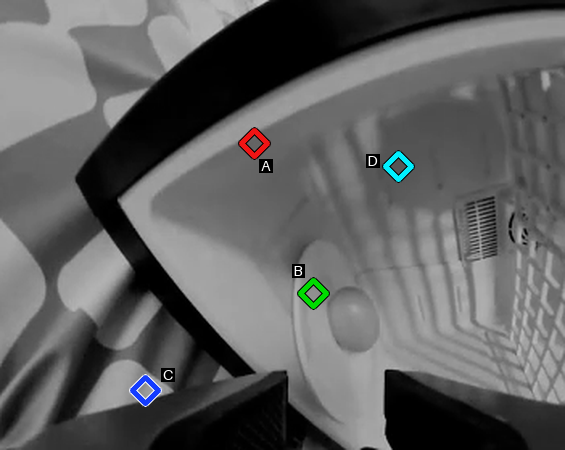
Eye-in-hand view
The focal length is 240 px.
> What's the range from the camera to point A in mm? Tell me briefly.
It's 77 mm away.
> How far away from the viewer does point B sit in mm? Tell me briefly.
The depth is 180 mm.
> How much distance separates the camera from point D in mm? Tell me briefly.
I'd estimate 239 mm.
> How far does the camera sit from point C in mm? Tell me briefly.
About 106 mm from the camera.
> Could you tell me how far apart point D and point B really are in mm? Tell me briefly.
Just about 164 mm.
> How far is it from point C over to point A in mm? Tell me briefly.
About 129 mm.
